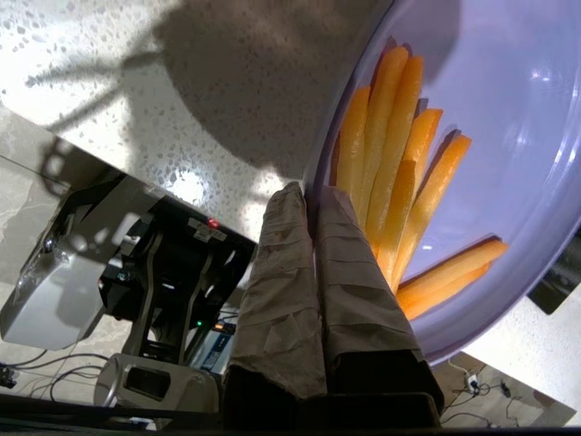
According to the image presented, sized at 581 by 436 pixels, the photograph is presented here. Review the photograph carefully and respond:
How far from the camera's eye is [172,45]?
205mm

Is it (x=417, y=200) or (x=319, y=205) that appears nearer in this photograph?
(x=319, y=205)

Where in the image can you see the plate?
(537,121)

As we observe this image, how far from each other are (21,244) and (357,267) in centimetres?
115.9

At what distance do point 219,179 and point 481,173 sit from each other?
0.487 feet

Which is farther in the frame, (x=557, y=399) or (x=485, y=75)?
(x=557, y=399)

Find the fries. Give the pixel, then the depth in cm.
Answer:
[397,157], 14.8 cm

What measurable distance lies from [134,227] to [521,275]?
821 millimetres

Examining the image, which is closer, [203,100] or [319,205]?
[319,205]

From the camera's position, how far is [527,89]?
0.188 metres

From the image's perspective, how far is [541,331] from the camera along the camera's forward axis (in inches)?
21.53

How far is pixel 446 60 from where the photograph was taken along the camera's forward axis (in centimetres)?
16.3

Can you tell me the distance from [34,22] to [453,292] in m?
0.242

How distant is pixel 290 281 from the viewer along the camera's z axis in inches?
3.67

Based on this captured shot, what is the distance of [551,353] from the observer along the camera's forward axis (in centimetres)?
58.9

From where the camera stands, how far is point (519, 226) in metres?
0.220

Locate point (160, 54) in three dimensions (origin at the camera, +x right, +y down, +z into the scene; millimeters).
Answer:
(-68, -86, 204)

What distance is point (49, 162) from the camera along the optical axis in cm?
94.1

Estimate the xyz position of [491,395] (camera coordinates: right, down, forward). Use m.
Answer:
(1.084, 0.963, 2.160)
